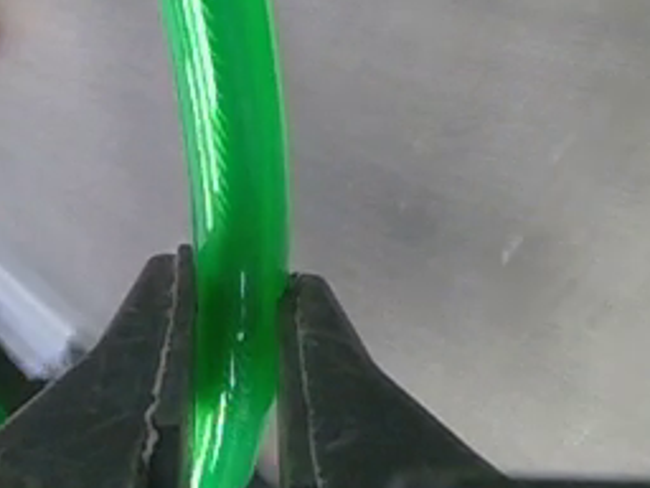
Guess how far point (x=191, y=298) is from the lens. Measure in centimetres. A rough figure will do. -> It's roughly 13 cm from the lens.
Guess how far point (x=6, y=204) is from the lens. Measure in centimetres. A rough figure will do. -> It's roughly 60 cm from the lens.
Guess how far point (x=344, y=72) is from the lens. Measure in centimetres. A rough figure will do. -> It's roughly 27 cm from the lens.
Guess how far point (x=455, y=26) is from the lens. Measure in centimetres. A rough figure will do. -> It's roughly 22 cm from the lens.
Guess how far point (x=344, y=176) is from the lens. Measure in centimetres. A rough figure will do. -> It's roughly 29 cm from the lens.
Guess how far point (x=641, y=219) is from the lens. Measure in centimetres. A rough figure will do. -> It's roughly 21 cm from the lens.
